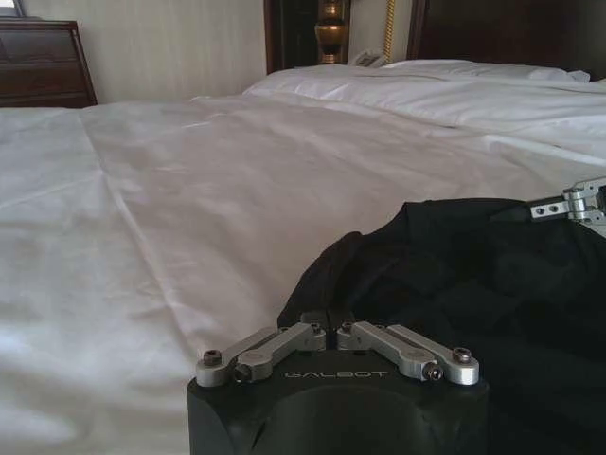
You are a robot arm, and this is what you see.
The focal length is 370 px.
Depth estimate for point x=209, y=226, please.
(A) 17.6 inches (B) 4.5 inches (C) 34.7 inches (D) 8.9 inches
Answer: (A) 17.6 inches
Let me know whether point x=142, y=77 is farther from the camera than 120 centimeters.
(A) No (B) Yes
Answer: (B) Yes
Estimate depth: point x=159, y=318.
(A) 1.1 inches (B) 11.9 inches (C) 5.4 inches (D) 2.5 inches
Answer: (B) 11.9 inches
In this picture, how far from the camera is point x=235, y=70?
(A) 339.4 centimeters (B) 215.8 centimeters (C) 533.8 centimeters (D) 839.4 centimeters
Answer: (A) 339.4 centimeters
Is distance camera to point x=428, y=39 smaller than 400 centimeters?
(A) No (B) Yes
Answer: (B) Yes
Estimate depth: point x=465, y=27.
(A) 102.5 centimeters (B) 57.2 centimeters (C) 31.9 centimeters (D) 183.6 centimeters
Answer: (D) 183.6 centimeters
